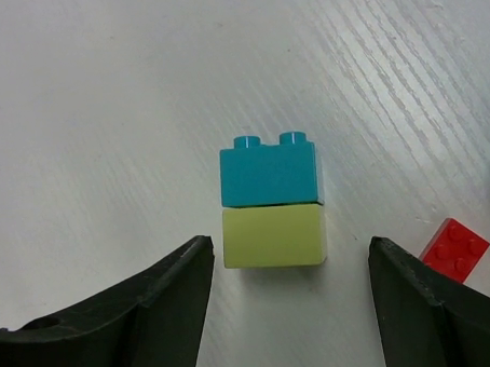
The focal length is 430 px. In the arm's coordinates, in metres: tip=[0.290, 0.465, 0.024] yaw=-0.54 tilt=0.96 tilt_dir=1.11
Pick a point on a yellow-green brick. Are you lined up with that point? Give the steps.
Yellow-green brick: pixel (273, 236)
Spot straight below the gripper: (288, 245)
Error right in the image ≈ -0.003 m
Error up in the image ≈ 0.004 m
Image right, in the arm's axes = (cos(yaw), sin(yaw)) = (cos(-0.54), sin(-0.54)) = (0.858, -0.514)
Image up, in the arm's axes = (-sin(yaw), cos(yaw)) = (0.514, 0.858)
Move = error right * image right + error up * image up = -0.003 * (0.858, -0.514) + 0.004 * (0.514, 0.858) = (-0.001, 0.005) m
Goal = tip + move = (0.290, 0.465) + (-0.001, 0.005) = (0.289, 0.470) m
Distance to move = sqrt((-0.001)^2 + 0.005^2) = 0.005 m
Lined up (within 0.02 m)? 0.005 < 0.02, so yes
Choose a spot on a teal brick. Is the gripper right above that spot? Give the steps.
Teal brick: pixel (269, 174)
Spot straight below the gripper: (288, 245)
Error right in the image ≈ -0.004 m
Error up in the image ≈ 0.023 m
Image right, in the arm's axes = (cos(yaw), sin(yaw)) = (cos(-0.54), sin(-0.54)) = (0.858, -0.514)
Image up, in the arm's axes = (-sin(yaw), cos(yaw)) = (0.514, 0.858)
Move = error right * image right + error up * image up = -0.004 * (0.858, -0.514) + 0.023 * (0.514, 0.858) = (0.008, 0.022) m
Goal = tip + move = (0.290, 0.465) + (0.008, 0.022) = (0.298, 0.487) m
Distance to move = sqrt(0.008^2 + 0.022^2) = 0.023 m
Lined up (within 0.02 m)? 0.023 >= 0.02, so no
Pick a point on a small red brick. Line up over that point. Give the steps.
Small red brick: pixel (452, 247)
Spot straight below the gripper: (288, 245)
Error right in the image ≈ 0.057 m
Error up in the image ≈ -0.001 m
Image right, in the arm's axes = (cos(yaw), sin(yaw)) = (cos(-0.54), sin(-0.54)) = (0.858, -0.514)
Image up, in the arm's axes = (-sin(yaw), cos(yaw)) = (0.514, 0.858)
Move = error right * image right + error up * image up = 0.057 * (0.858, -0.514) + (-0.001) * (0.514, 0.858) = (0.048, -0.030) m
Goal = tip + move = (0.290, 0.465) + (0.048, -0.030) = (0.338, 0.435) m
Distance to move = sqrt(0.048^2 + (-0.030)^2) = 0.057 m
Lined up to begin with (within 0.02 m)? 0.057 >= 0.02, so no
